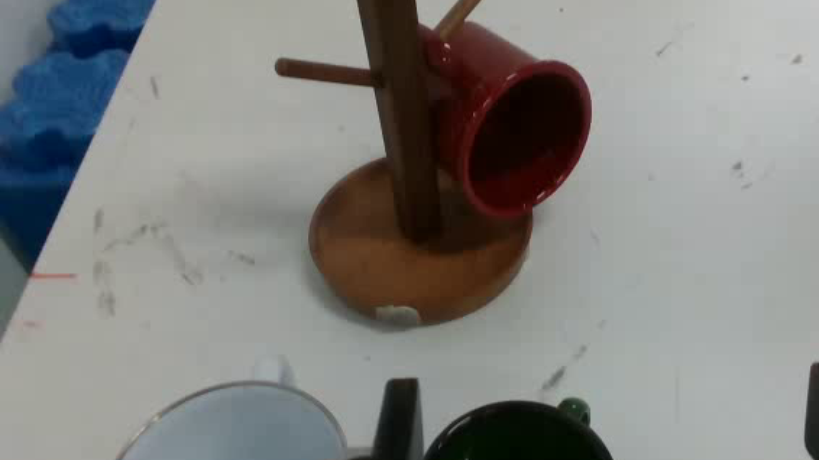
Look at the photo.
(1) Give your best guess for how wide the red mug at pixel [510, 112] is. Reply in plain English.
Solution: Maybe 9.2 cm.
